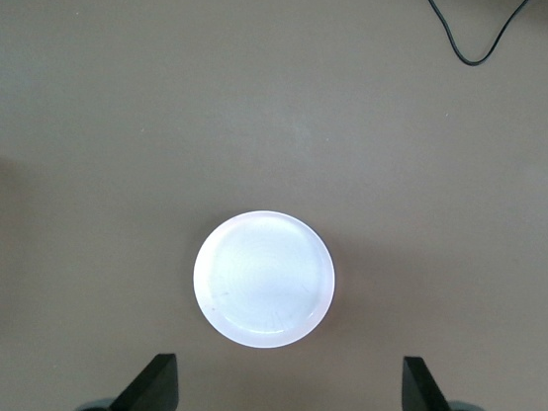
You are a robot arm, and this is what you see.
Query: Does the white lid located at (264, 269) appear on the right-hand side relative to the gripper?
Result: Nope
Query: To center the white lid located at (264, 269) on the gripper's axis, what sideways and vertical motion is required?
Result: Left: 5.9 cm, down: 3.7 cm
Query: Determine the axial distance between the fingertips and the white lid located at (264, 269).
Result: 34.8 cm
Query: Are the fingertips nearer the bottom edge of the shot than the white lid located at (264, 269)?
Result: Yep
